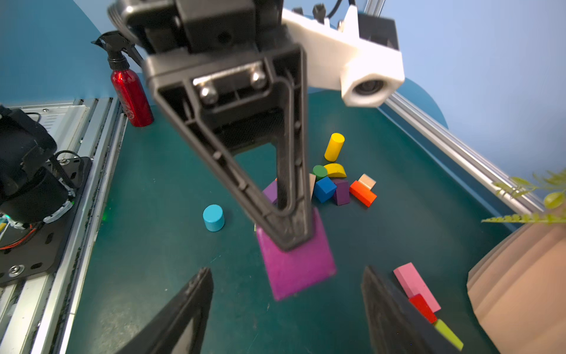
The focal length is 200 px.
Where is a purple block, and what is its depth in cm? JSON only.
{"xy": [340, 197], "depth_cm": 39.2}
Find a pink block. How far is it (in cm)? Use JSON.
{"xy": [407, 275], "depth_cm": 30.6}
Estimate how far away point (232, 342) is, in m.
0.238
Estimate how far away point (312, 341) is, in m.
0.250
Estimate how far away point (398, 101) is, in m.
0.575
